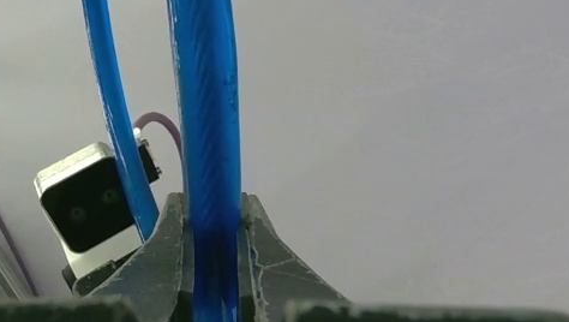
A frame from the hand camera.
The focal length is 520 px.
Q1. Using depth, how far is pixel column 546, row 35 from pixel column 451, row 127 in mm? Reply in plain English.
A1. Between pixel column 546, row 35 and pixel column 451, row 127, the distance is 151 mm.

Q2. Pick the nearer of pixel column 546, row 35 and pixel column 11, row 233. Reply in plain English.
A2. In the comparison between pixel column 546, row 35 and pixel column 11, row 233, the closer to the camera is pixel column 546, row 35.

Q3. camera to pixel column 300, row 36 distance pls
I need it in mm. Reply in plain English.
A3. The camera sees pixel column 300, row 36 at a depth of 675 mm.

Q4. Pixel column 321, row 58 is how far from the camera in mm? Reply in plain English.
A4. Relative to the camera, pixel column 321, row 58 sits at a depth of 675 mm.

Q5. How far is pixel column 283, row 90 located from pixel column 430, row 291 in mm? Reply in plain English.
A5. Pixel column 283, row 90 and pixel column 430, row 291 are 315 mm apart.

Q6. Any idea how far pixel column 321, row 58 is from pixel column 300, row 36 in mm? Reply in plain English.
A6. The segment joining pixel column 321, row 58 and pixel column 300, row 36 has a length of 39 mm.

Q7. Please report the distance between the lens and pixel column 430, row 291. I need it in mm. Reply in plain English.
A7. The camera sees pixel column 430, row 291 at a depth of 684 mm.

